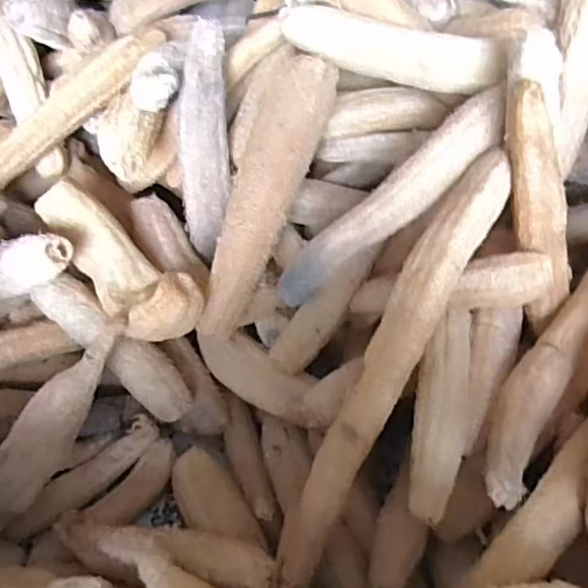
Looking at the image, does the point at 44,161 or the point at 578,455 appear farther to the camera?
the point at 44,161

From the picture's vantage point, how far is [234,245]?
0.81m

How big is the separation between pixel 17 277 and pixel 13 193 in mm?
269

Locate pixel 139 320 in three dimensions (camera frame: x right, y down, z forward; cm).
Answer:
(-21.0, 3.7, 81.5)

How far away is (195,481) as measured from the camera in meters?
0.86

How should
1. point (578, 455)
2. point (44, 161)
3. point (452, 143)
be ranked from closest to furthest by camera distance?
point (578, 455) < point (452, 143) < point (44, 161)

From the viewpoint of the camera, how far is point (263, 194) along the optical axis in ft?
2.61

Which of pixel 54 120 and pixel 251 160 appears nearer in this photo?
pixel 251 160

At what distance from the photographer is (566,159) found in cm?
88.1

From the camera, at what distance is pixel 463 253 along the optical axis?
0.70 metres

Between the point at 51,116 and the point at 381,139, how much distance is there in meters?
0.53

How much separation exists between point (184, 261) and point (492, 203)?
50.4cm

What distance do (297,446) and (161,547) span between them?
0.775ft

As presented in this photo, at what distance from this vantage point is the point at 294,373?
2.783 feet

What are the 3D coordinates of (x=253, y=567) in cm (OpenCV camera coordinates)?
(-4.7, 32.0, 69.6)

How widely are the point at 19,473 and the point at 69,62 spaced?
2.355ft

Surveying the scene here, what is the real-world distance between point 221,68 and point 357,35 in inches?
7.89

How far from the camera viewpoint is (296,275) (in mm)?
822

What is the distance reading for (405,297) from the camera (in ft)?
2.31

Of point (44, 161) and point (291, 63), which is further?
point (44, 161)

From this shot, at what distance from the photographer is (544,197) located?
699mm

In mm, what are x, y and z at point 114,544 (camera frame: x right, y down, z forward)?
(-230, 322, 770)

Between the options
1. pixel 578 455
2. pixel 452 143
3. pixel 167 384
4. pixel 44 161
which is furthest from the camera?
pixel 44 161
